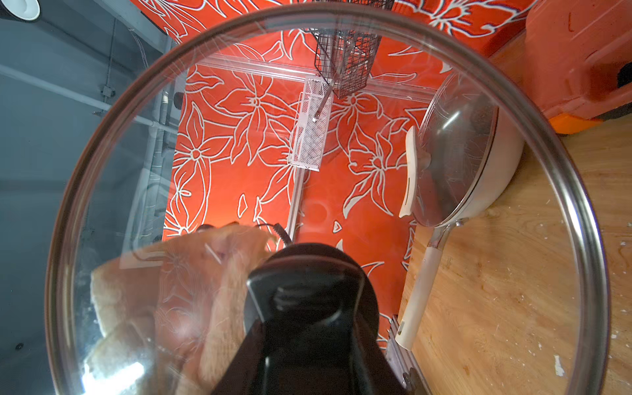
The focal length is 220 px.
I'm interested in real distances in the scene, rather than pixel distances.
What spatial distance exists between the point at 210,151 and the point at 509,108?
0.90 metres

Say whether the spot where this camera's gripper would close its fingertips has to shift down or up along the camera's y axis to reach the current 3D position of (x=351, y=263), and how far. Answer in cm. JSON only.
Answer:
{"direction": "up", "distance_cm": 2.5}

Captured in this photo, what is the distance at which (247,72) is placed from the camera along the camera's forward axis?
853 mm

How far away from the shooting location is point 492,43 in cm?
48.8

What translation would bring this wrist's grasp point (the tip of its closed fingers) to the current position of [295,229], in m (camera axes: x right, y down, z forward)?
(-0.053, 0.079, 0.733)

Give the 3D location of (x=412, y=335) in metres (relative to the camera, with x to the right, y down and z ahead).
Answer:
(0.179, 0.231, 0.381)

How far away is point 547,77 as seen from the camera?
280 millimetres

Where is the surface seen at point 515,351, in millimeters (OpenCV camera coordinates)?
(293, 210, 313)

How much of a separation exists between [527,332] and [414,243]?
0.43 metres

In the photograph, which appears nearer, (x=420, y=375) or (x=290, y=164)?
(x=420, y=375)

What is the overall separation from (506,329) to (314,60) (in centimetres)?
73.6

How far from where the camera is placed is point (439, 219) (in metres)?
0.41

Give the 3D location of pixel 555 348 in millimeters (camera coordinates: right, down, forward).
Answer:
(296, 175, 266)

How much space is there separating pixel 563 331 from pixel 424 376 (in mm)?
369

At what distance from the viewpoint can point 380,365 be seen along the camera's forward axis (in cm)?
6.9

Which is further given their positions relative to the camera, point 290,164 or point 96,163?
point 290,164

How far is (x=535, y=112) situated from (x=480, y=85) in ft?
0.10

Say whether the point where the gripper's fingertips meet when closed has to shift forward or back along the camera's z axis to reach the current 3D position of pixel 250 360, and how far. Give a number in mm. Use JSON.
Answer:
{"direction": "back", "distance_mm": 22}

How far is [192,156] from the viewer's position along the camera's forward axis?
87.8 centimetres

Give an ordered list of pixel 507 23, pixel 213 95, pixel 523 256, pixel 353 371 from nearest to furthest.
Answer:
pixel 353 371 → pixel 523 256 → pixel 507 23 → pixel 213 95

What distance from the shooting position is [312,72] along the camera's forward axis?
2.612ft

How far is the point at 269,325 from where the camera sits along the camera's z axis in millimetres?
80

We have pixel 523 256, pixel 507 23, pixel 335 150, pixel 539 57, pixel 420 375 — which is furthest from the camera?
pixel 335 150

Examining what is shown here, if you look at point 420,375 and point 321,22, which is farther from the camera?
point 420,375

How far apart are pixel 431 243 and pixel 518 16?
431 millimetres

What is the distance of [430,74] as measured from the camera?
667 mm

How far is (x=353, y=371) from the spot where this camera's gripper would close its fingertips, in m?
0.02
